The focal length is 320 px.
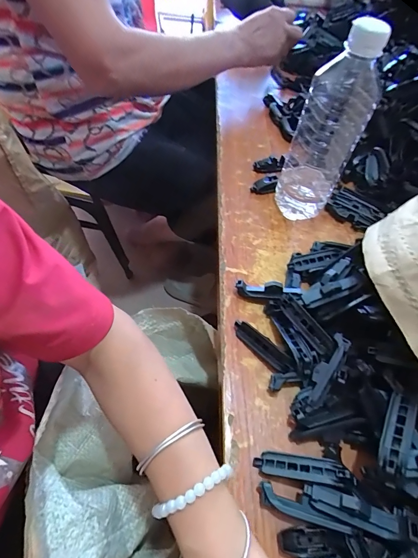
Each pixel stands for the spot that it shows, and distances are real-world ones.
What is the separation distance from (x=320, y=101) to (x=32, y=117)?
53.2 centimetres

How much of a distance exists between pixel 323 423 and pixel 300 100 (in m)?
0.520

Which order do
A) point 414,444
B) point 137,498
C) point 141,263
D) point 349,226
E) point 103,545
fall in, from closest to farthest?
point 414,444
point 103,545
point 137,498
point 349,226
point 141,263

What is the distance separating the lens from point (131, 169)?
0.650m

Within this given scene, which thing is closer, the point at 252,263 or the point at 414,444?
the point at 414,444

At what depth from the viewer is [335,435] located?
275 mm

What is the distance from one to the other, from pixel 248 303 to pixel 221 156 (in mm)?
255

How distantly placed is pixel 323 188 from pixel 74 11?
0.423m

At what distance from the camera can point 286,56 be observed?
0.595 metres

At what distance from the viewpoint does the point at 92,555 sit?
0.905 feet

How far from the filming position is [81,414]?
1.117ft

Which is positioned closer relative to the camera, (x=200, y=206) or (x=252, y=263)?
(x=252, y=263)

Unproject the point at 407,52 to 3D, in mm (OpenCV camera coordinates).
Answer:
(315, -358, 505)

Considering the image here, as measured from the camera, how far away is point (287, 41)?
0.546 metres

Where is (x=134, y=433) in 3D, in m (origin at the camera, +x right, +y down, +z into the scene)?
(-0.057, 0.119, 0.246)

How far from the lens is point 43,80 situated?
1.800 ft

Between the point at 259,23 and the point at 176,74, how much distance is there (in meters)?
0.187

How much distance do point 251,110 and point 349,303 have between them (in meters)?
0.419

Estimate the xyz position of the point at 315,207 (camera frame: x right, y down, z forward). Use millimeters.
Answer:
(144, -98, 435)

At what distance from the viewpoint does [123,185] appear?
683mm

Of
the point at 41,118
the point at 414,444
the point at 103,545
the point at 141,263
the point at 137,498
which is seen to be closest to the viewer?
the point at 414,444

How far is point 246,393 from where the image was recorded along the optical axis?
0.992ft

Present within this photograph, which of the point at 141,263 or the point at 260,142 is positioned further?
the point at 141,263
